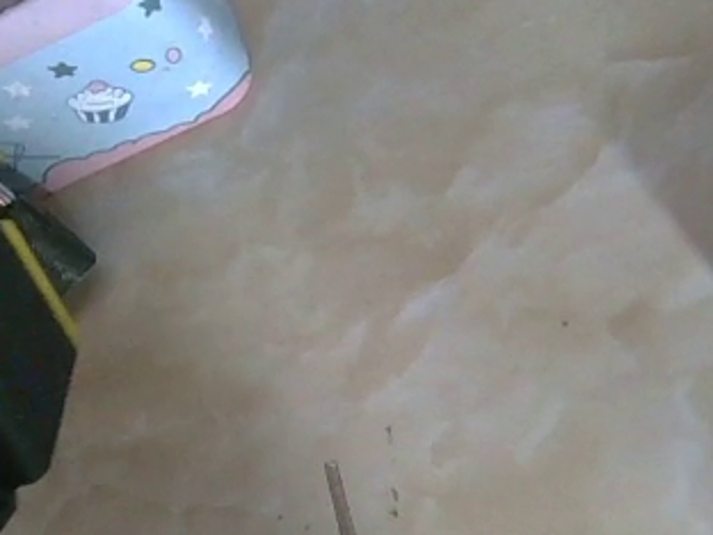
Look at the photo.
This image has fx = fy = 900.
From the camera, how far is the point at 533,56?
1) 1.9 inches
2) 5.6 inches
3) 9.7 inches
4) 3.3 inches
3)
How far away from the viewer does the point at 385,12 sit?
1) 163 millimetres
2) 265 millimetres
2)
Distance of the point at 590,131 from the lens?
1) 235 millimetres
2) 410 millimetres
1)
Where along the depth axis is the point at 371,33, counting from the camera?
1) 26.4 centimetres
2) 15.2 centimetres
1)
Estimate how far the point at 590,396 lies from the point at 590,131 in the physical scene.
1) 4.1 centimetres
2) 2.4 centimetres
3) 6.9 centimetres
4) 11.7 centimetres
3)
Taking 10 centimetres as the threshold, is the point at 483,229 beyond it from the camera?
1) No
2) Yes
2)
